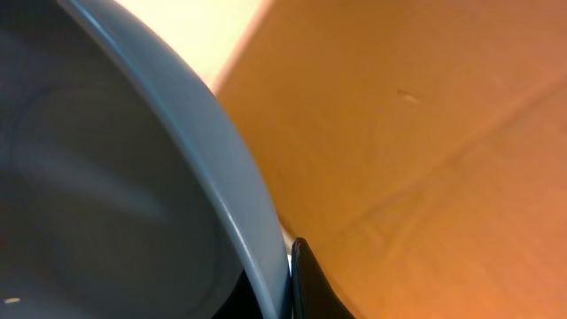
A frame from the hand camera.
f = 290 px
the large blue bowl at (133, 177) vs the spot at (547, 91) closest: large blue bowl at (133, 177)
the spot at (337, 143) distance from lens (inches): 20.7
depth to the spot at (338, 269) (inches): 23.9
farthest of the spot at (49, 109) and the spot at (455, 106): spot at (455, 106)
depth to the spot at (539, 298) (inches): 17.1
